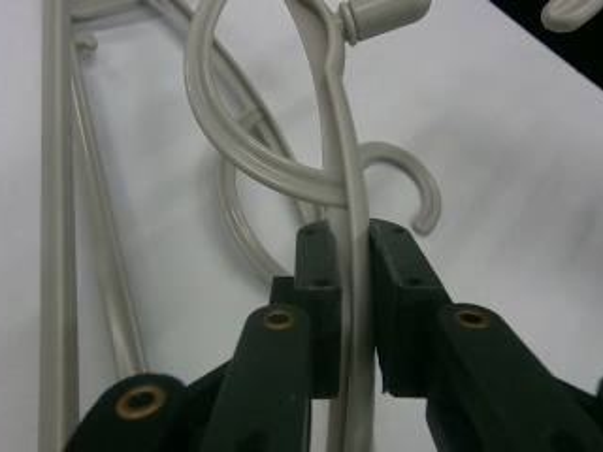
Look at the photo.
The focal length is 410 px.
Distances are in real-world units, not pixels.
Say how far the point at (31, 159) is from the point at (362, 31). 0.150 m
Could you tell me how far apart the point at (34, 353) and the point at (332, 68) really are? 0.143 m
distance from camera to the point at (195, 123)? 0.218 m
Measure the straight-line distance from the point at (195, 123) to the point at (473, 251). 0.174 m
